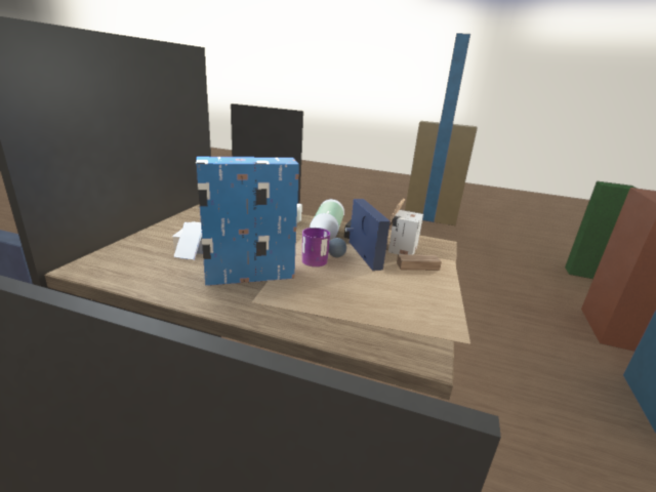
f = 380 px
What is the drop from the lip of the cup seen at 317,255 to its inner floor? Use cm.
6 cm
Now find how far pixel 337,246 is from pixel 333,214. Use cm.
12 cm
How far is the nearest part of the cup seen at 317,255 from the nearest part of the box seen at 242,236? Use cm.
3 cm
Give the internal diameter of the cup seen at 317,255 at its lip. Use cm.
5 cm
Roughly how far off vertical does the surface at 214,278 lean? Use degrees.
0 deg
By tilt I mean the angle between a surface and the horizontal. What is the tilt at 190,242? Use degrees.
45 deg
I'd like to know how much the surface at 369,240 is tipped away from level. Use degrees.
89 deg
